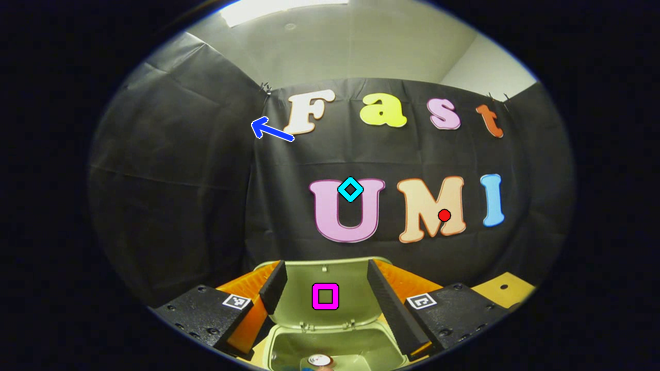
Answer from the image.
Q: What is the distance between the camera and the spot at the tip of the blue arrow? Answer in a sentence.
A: The spot at the tip of the blue arrow appears at a camera distance of 737 mm.
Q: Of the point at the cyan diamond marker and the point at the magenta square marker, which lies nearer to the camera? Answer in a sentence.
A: The nearer to the camera, of the point at the cyan diamond marker and the point at the magenta square marker, is the point at the magenta square marker.
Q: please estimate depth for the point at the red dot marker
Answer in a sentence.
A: Looking through the camera, the point at the red dot marker is about 551 mm away.
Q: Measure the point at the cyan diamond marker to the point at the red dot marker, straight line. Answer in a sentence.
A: The real-world distance between the point at the cyan diamond marker and the point at the red dot marker is approximately 424 mm.
